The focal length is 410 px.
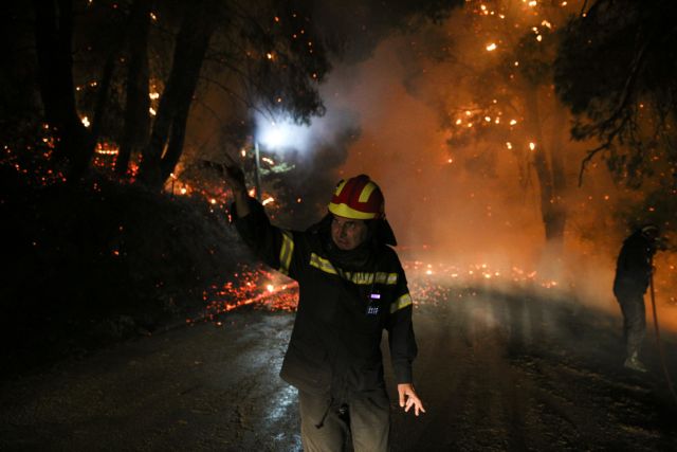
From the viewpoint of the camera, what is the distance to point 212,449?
3.38 metres

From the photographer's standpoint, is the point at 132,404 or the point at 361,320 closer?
the point at 361,320

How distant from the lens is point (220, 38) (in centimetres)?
1149

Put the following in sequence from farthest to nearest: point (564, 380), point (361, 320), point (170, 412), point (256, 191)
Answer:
1. point (256, 191)
2. point (564, 380)
3. point (170, 412)
4. point (361, 320)

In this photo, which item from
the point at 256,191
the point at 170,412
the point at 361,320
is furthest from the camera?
the point at 256,191

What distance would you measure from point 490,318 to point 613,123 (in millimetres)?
4279

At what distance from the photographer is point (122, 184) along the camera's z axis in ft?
29.7

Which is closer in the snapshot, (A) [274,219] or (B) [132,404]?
(B) [132,404]

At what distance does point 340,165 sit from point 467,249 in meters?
12.0

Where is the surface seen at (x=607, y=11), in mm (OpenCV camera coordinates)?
(4554, -3632, 7016)

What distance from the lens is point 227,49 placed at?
1186 centimetres

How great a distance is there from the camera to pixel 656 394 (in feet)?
17.0

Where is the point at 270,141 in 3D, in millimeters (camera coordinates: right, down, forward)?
(-4071, -5050, 24750)

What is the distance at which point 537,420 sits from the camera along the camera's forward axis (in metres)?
4.23

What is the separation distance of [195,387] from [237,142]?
16.6 m

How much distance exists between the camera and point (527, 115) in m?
15.2

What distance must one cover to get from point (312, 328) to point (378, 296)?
41cm

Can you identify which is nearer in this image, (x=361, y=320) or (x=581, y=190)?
(x=361, y=320)

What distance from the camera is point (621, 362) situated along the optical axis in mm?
6254

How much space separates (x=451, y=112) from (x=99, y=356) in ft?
53.2

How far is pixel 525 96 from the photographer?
14.9 meters

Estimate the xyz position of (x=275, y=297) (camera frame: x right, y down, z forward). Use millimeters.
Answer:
(-1424, 1627, 9383)

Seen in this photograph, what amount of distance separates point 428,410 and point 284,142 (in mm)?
25100
